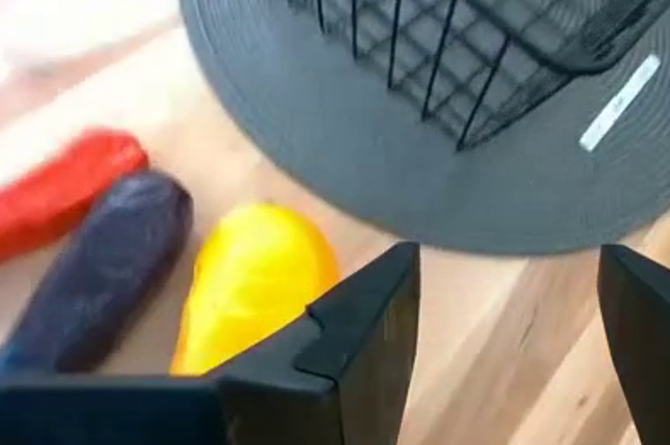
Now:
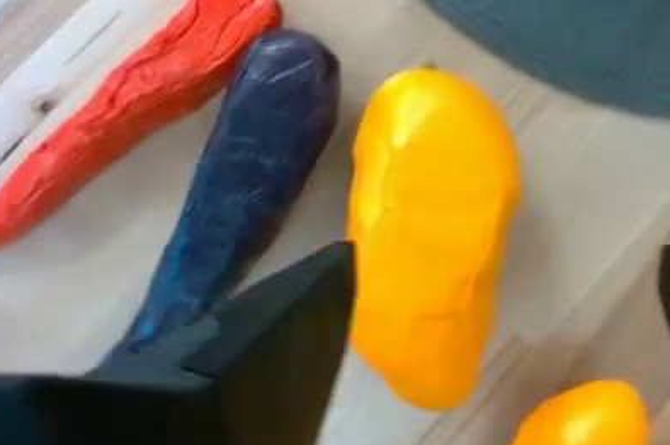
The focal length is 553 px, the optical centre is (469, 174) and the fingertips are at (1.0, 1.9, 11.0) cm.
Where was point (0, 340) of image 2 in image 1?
out of view
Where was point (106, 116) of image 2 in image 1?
out of view
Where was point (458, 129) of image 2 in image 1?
[286, 247]
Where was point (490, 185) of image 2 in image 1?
[311, 291]
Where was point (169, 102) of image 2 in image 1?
[32, 229]
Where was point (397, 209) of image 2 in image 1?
[225, 307]
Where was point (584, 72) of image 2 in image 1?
[402, 217]
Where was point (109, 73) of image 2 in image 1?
out of view
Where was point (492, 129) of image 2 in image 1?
[316, 249]
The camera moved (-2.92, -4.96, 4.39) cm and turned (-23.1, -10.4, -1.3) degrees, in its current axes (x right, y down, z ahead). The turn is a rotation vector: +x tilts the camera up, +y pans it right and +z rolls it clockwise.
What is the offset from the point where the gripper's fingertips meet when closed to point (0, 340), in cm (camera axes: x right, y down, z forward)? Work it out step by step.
Match in image 1: out of view, so can't triangulate
Depth ≈ 20.4 cm
Right of the camera ≈ -17.6 cm
Down from the camera ≈ 6.2 cm
From the fingertips = (right, down, depth) − fingertips = (-17.6, 6.2, 20.4) − (1.0, 1.9, 11.0) = (-18.6, 4.3, 9.4) cm
Would closing now pinch that exact spot? no
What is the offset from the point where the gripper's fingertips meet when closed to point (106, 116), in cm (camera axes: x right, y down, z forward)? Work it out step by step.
Match in image 1: out of view, so can't triangulate
Depth ≈ 19.0 cm
Right of the camera ≈ -12.7 cm
Down from the camera ≈ -2.0 cm
From the fingertips = (right, down, depth) − fingertips = (-12.7, -2.0, 19.0) − (1.0, 1.9, 11.0) = (-13.7, -3.9, 8.0) cm
Would closing now pinch that exact spot? no
